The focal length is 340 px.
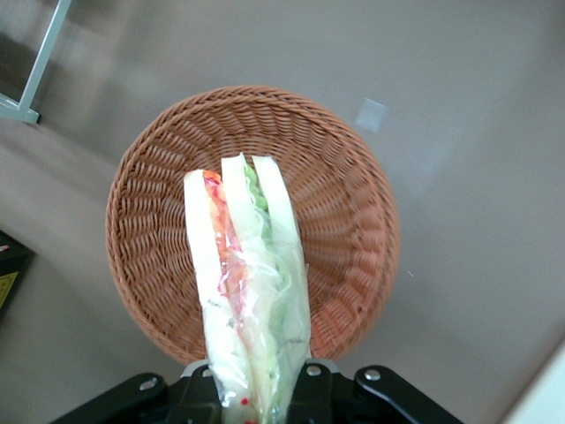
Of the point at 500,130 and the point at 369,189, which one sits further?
the point at 500,130

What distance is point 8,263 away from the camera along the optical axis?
391mm

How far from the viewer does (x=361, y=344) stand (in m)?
0.39

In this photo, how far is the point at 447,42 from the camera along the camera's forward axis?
1.154 ft

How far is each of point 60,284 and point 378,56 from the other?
0.46 meters

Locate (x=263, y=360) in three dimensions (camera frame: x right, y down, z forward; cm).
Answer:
(-0.7, 4.7, 11.1)

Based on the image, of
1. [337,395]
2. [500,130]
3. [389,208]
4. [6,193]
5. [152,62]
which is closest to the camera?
[337,395]

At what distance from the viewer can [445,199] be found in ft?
1.20

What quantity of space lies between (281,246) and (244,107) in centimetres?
23.3

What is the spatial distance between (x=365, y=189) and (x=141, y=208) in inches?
9.40

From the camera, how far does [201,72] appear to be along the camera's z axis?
383 mm

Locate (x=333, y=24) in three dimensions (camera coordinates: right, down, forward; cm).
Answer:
(5.1, -20.5, 36.3)

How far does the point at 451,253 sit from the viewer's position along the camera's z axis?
37.0cm

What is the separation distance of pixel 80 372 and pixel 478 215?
51.5 cm

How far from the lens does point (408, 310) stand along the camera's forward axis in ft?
1.25

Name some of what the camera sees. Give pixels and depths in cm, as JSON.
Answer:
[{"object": "basket", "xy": [353, 222], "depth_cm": 36.4}]

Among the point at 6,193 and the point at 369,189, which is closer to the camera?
the point at 369,189

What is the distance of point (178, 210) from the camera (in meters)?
0.38
